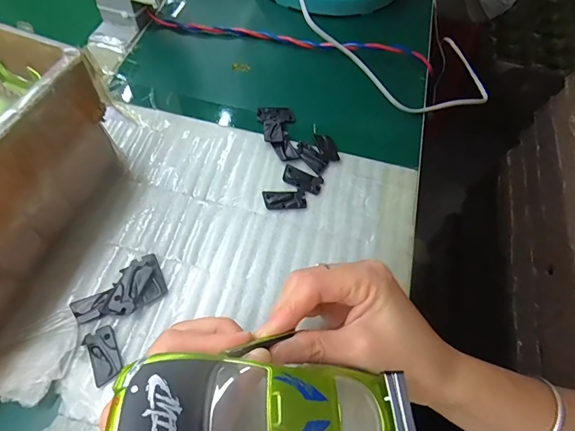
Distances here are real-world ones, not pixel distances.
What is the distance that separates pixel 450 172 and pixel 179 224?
0.95 metres

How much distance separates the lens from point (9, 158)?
0.723 feet

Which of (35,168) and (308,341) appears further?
(35,168)

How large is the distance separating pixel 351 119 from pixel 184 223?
7.35 inches

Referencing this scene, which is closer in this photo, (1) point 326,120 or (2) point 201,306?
(2) point 201,306

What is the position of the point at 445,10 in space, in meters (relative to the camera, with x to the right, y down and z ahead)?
(0.407, -0.529, 1.009)

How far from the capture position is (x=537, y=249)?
673 mm

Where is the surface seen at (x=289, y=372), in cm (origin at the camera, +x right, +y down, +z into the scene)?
(0.1, 6.8, 17.1)

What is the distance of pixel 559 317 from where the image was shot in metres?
0.58

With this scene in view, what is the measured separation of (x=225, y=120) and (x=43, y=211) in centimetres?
16.6

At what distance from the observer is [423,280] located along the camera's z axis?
1144mm

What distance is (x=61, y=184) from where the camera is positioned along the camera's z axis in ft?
0.88

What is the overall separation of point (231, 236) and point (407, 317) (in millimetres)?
142

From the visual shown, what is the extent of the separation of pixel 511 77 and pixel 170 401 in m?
1.42

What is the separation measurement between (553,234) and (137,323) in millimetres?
639

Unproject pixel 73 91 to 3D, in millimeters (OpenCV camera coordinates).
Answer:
(-133, -77, 248)

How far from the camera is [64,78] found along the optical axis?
0.24 m

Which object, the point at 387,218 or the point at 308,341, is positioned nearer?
the point at 308,341

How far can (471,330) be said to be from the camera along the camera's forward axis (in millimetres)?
1026

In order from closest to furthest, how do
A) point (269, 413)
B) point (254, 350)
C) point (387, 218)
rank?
point (269, 413) → point (254, 350) → point (387, 218)

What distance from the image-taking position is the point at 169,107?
1.201 feet

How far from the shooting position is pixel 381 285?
0.697ft

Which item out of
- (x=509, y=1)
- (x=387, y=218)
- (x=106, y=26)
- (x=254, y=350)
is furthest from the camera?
(x=509, y=1)
